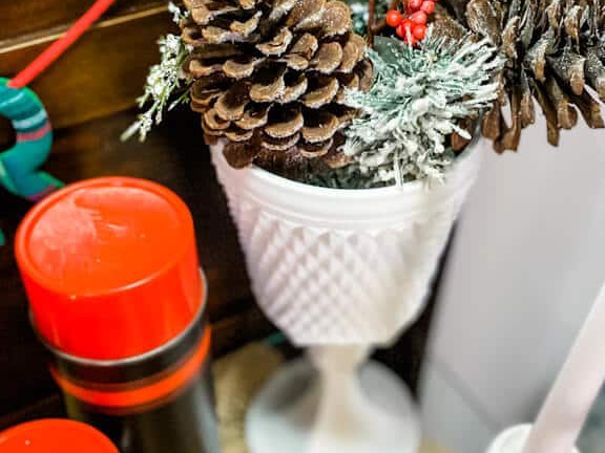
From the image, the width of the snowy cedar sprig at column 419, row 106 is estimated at fifty-three millimetres.
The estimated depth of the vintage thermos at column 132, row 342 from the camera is six hundred millimetres.
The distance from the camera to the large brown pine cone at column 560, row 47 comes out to five hundred sixty-two millimetres.
